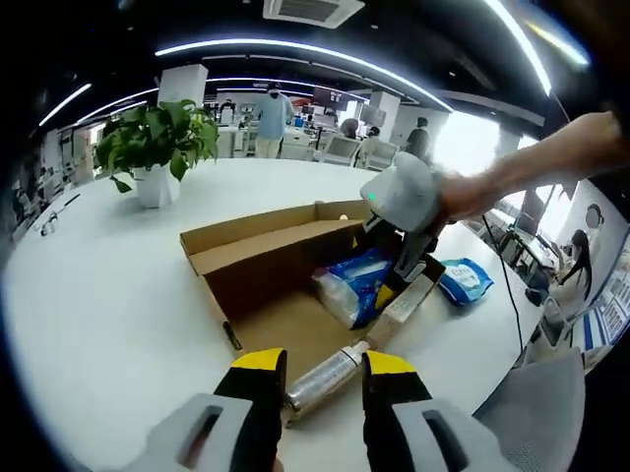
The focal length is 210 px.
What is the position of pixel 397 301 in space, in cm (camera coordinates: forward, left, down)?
(23.7, -8.8, 5.6)

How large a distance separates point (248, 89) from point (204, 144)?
602.2cm

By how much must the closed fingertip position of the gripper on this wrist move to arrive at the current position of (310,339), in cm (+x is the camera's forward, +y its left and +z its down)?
(11.8, 1.5, 5.4)

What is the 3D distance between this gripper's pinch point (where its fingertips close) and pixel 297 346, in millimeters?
125

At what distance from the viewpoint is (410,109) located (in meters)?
4.173

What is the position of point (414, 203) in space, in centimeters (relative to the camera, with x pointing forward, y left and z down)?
(19.0, -9.1, -5.3)

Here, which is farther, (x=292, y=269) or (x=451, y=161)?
(x=451, y=161)

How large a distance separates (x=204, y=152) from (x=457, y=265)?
2.316 ft

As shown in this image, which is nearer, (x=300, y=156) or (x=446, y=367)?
(x=446, y=367)

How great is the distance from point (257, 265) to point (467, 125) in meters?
5.221

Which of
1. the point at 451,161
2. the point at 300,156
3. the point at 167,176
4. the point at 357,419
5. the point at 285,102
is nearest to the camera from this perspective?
the point at 357,419

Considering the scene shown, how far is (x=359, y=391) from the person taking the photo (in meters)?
0.198

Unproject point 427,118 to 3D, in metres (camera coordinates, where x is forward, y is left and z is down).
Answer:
(3.912, -2.607, -3.465)

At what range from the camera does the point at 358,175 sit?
3.245ft

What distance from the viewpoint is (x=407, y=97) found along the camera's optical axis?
12.666 ft

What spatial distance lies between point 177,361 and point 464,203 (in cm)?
37.6

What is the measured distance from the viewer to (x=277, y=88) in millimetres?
1934

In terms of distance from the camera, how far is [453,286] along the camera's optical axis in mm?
331

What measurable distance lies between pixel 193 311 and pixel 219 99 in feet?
21.360

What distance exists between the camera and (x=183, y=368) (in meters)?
0.170

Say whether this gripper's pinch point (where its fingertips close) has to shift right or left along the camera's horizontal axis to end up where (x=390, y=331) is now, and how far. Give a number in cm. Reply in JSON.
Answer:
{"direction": "right", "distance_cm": 7.9}

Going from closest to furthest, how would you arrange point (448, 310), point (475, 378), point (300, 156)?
point (475, 378) → point (448, 310) → point (300, 156)

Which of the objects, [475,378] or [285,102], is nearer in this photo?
[475,378]

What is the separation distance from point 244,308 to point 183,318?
0.299 feet

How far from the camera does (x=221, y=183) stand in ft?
1.967

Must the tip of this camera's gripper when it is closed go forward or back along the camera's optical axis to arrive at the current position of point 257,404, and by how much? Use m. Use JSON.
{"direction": "back", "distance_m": 0.066}

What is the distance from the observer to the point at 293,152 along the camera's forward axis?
269.7 cm
